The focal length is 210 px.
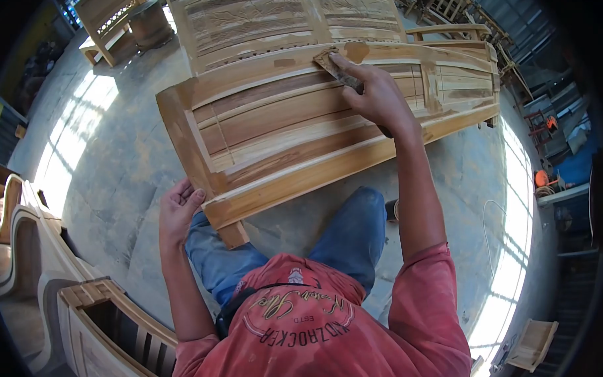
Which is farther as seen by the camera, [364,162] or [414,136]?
[364,162]

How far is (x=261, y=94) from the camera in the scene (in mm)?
291

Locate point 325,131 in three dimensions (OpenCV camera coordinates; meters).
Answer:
(0.043, -0.101, 0.353)

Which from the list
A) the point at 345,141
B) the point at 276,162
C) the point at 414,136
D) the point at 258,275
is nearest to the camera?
the point at 414,136

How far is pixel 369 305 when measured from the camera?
2.695ft

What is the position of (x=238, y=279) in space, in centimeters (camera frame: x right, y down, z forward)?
(-16.5, 23.7, 48.1)

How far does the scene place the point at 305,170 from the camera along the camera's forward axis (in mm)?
360

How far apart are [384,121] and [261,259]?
1.584ft

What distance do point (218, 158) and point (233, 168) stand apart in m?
0.031

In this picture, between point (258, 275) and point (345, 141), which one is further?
point (258, 275)

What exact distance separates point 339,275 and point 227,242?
29.5cm

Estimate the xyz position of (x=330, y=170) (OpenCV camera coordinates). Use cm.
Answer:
(5.4, -3.4, 37.5)

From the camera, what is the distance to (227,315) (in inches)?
15.16

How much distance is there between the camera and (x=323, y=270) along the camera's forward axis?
50.1 centimetres

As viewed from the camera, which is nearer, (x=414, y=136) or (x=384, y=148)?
(x=414, y=136)

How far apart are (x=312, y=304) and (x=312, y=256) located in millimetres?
233

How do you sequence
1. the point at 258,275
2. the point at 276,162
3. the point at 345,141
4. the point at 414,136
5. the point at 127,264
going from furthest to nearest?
the point at 127,264, the point at 258,275, the point at 345,141, the point at 276,162, the point at 414,136

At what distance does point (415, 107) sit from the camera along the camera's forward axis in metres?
0.413

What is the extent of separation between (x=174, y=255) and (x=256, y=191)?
0.605 feet

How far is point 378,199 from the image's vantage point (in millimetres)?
573

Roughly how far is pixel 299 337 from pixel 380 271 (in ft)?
2.404

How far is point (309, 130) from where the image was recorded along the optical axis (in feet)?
1.132

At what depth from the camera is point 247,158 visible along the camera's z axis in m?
0.325
